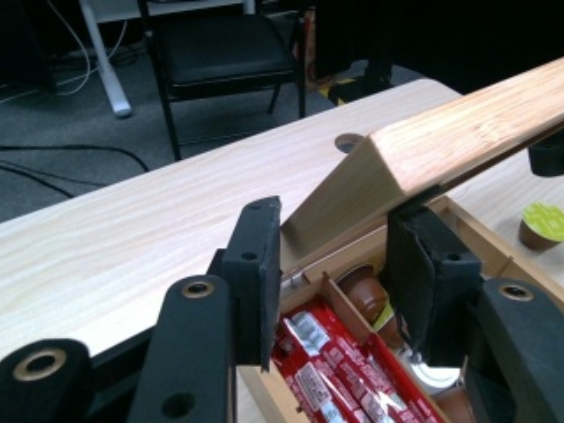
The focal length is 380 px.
The spot at (319, 126) is farther from the camera than the green-topped capsule at pixel (549, 222) by 17 cm.
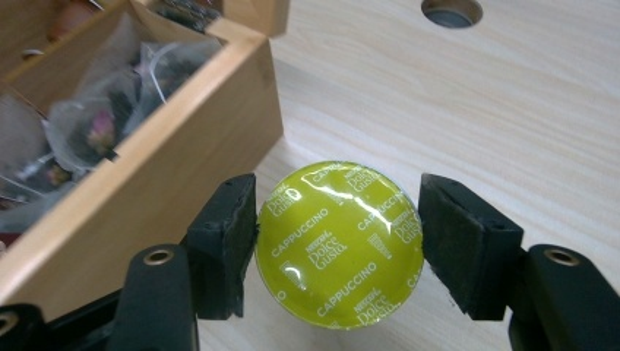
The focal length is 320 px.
The spot at (239, 331) is farther from the camera than the spot at (366, 224) by 7 cm.
